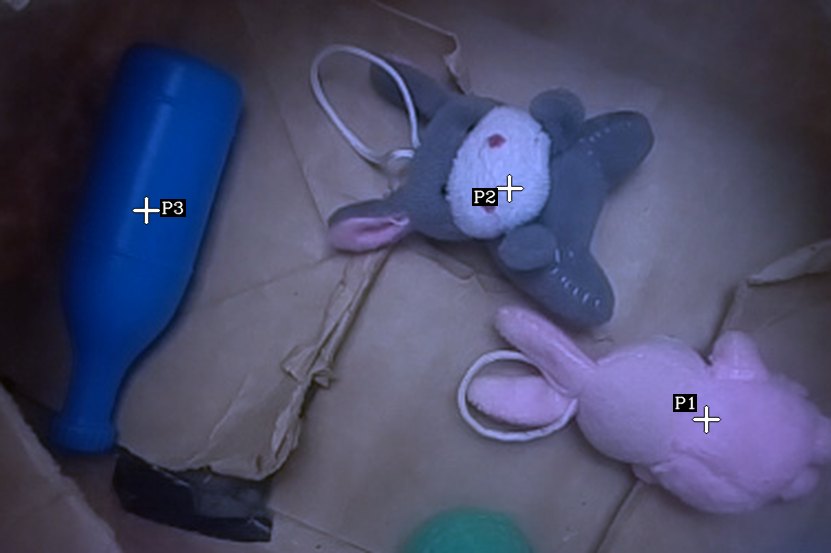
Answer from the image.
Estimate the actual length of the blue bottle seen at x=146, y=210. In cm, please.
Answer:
11.4
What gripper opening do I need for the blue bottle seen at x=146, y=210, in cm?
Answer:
3.4
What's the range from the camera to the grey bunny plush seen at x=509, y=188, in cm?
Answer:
17.4
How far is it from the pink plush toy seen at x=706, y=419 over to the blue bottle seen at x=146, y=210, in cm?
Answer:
15.9
